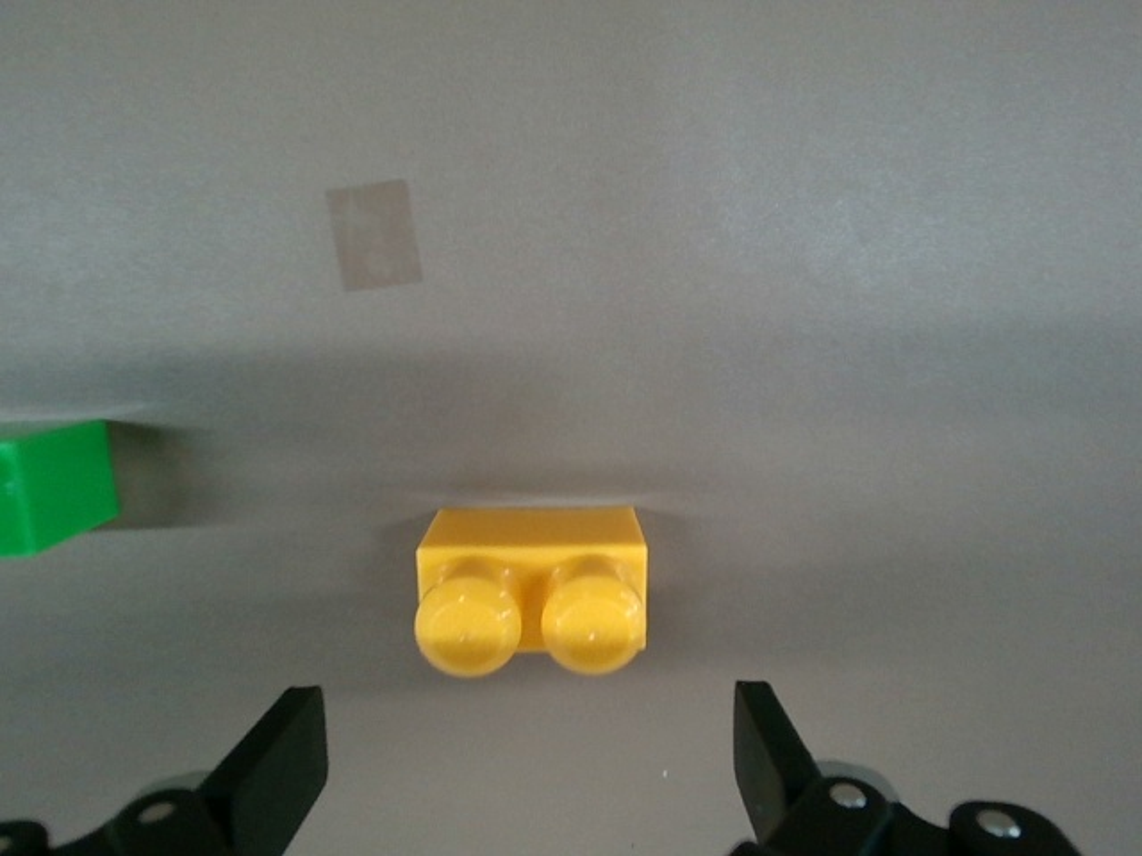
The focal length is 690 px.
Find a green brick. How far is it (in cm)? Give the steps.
Position in the image: (57, 482)
Endpoints: (53, 429), (60, 541)
Apparent size = sqrt((60 - 53)^2 + (541 - 429)^2) = 112 px
True size ≈ 3.1 cm
Distance from the camera = focal length * true size / apparent size = 690 * 3.1 / 112 = 19.1 cm
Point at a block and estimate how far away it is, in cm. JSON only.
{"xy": [529, 580], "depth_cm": 18.8}
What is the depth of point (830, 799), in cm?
10.3
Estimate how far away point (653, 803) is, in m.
0.241
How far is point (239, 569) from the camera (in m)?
0.219
